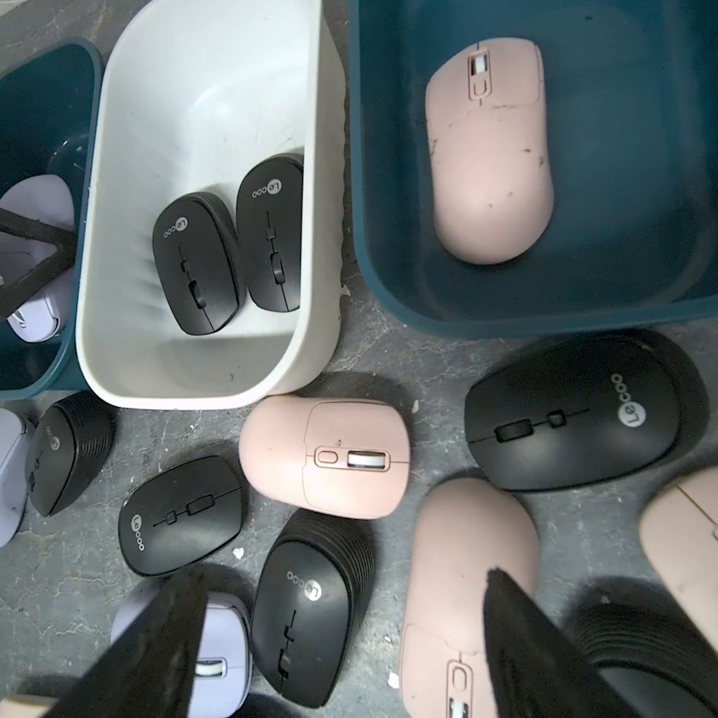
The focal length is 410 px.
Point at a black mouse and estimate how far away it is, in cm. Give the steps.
Pixel: (314, 588)
Edges: (257, 591), (361, 622)
Size in pixels = √((361 − 257)² + (622 − 591)²) = 109 px
True size ≈ 5.8 cm
Distance from the camera = focal length × true size / size in pixels = 410 × 5.8 / 109 = 21.8 cm
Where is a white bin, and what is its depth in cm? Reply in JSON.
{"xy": [225, 75], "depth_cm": 30.0}
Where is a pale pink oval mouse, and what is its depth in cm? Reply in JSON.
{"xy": [322, 449], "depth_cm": 21.0}
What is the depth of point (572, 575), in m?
0.191
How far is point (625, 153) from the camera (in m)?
0.202
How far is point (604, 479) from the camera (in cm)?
17.2
